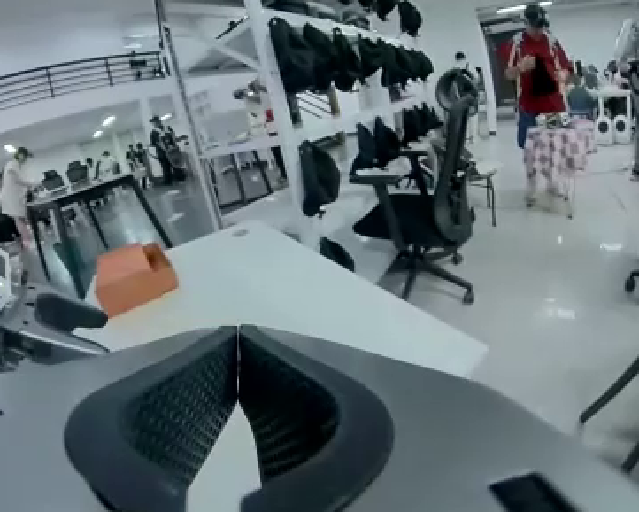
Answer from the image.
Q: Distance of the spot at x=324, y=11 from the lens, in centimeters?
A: 113.1 centimeters.
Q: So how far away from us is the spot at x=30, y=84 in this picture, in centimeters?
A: 257.4 centimeters.
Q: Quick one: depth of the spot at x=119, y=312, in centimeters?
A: 51.9 centimeters.
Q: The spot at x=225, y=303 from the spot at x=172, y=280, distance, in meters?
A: 0.168 meters.
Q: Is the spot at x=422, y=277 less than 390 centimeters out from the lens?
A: Yes.
